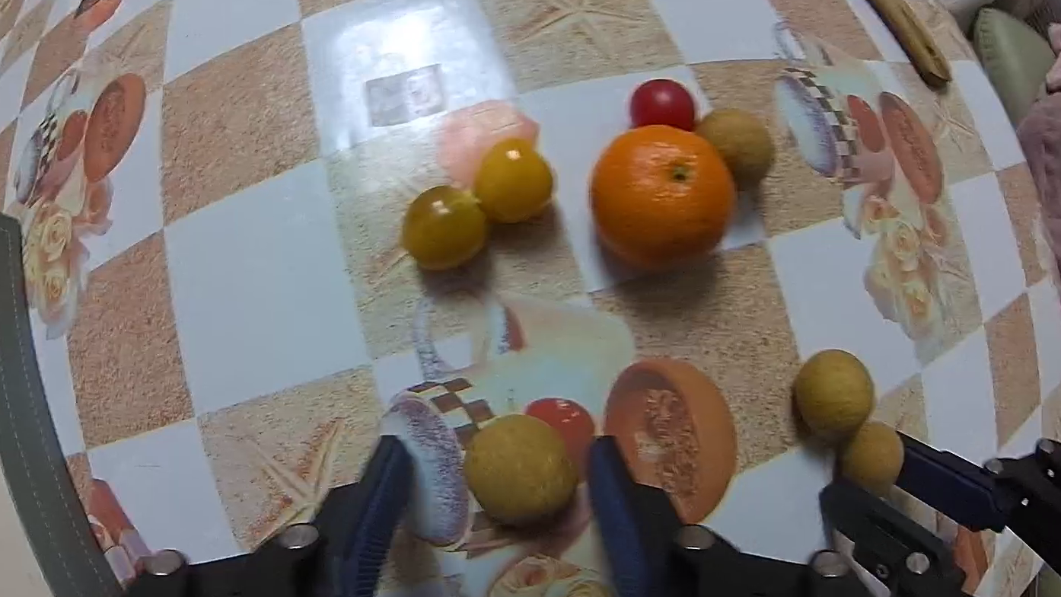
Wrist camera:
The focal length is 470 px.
Q1. From the camera's viewpoint, on which side of the tan fruit at <833, 388> is the yellow tomato at <515, 178> located: left or right?
1) right
2) left
A1. 2

Q2. If the tan fruit at <833, 388> is going to bump into the yellow tomato at <515, 178> by moving sideways, it has to move which way in the picture, left or right?
1) right
2) left
A2. 2

